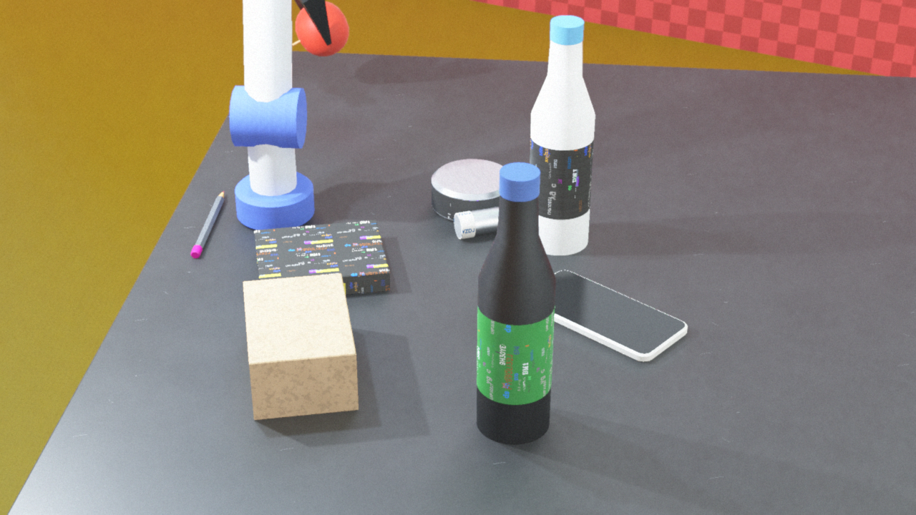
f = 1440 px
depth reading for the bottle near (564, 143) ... 4 feet
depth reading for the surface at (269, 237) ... 5 feet
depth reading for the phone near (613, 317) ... 4 feet
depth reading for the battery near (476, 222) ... 5 feet
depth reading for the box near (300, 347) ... 4 feet
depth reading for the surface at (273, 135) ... 5 feet
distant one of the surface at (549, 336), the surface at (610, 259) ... the surface at (610, 259)
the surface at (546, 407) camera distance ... 4 feet
